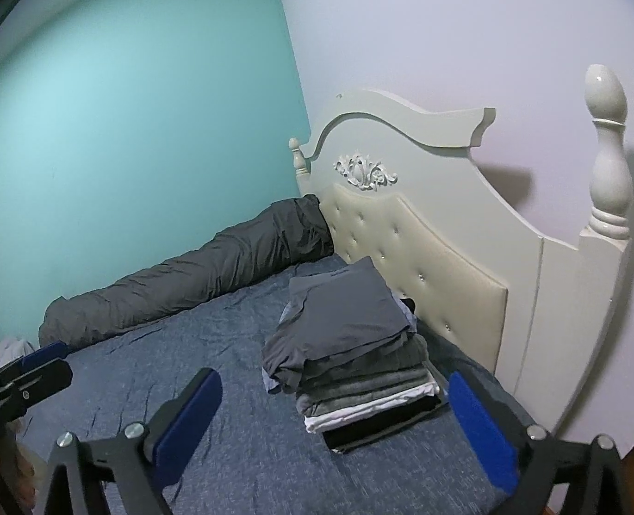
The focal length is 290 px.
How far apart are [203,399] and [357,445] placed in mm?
471

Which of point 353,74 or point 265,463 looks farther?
point 353,74

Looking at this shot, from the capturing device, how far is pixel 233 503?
0.371 metres

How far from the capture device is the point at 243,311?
42.52 inches

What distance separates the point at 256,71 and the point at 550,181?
1450 millimetres

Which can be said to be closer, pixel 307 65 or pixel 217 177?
pixel 307 65

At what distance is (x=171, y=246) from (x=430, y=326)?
4.321ft

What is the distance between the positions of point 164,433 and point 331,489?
460mm

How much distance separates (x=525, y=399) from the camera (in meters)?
0.399

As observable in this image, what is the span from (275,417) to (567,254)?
2.153 ft

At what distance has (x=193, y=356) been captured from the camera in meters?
0.885

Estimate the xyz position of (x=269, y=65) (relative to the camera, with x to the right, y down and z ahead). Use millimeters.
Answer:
(-270, -1044, 1272)

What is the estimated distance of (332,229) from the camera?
3.982 ft

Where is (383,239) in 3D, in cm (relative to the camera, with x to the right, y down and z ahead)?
(18.9, -5.2, 80.0)

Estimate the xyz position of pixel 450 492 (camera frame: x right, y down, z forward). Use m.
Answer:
(0.207, 0.362, 0.293)

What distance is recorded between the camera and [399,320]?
396 mm

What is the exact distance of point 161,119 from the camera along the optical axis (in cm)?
119.6

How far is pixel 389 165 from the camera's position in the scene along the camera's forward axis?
0.661 meters

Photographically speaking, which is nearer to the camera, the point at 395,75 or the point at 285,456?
the point at 285,456

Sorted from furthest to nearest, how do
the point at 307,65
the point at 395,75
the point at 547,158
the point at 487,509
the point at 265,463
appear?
the point at 307,65 → the point at 395,75 → the point at 265,463 → the point at 547,158 → the point at 487,509

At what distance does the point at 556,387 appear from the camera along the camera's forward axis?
1.024 feet

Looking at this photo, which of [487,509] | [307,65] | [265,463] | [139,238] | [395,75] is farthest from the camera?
[139,238]

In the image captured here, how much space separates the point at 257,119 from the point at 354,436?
57.01 inches
